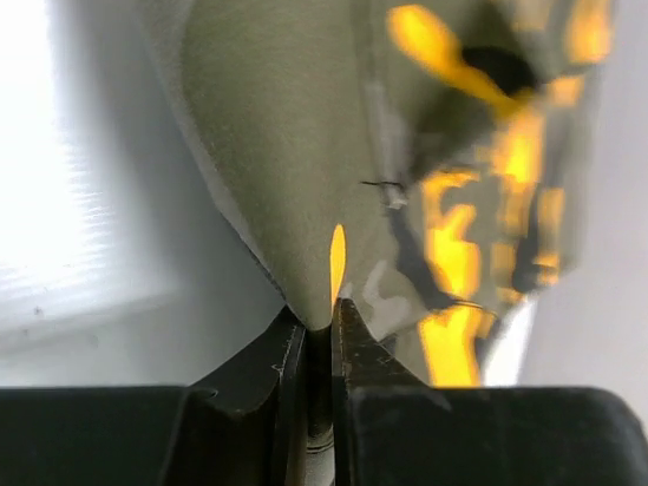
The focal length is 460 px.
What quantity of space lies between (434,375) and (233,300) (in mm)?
155

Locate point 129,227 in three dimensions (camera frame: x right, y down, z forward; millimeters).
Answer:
(-58, -5, 141)

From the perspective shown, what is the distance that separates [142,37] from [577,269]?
452mm

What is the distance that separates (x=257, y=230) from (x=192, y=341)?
58 millimetres

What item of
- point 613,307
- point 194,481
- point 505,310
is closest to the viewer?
point 194,481

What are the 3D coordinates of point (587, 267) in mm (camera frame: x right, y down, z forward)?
(262, 24, 446)

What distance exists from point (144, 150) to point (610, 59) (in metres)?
0.423

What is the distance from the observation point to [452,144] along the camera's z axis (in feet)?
0.757

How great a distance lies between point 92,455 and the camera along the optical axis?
31mm

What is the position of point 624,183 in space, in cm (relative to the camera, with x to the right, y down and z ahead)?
(27.6, -5.5, 41.1)

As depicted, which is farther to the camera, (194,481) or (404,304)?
(404,304)

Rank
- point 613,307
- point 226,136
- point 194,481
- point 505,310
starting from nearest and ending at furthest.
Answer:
point 194,481, point 226,136, point 505,310, point 613,307

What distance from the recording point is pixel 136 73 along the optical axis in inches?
5.15

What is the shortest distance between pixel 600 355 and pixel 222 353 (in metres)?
0.434

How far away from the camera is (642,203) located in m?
0.406

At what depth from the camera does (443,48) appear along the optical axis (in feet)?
0.693

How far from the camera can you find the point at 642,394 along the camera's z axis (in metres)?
0.440

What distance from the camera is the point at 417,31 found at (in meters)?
0.199

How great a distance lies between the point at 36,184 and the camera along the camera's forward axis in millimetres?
121

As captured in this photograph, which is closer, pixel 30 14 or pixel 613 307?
pixel 30 14

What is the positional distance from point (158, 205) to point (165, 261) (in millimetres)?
19

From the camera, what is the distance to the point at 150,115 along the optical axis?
0.137 metres

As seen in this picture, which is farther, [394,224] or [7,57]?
[394,224]
